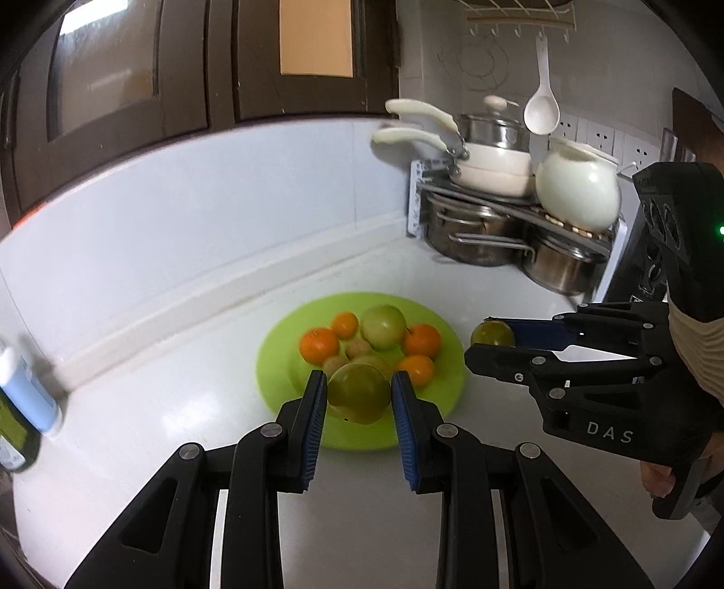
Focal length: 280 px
Is it the case that the point at (x=139, y=284) lies farther from the camera than the point at (x=484, y=324)? Format: JSON
Answer: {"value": true}
depth from camera for the point at (x=242, y=123)
Measure in centimeters. Format: JSON
Answer: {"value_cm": 33.4}
Say how far the point at (x=339, y=355) is from the point at (x=224, y=245). Measure in centimeters. Format: JSON
Answer: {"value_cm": 23.1}
depth from camera for the point at (x=211, y=393)
Measure in centimeters. Format: JSON
Answer: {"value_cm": 26.6}
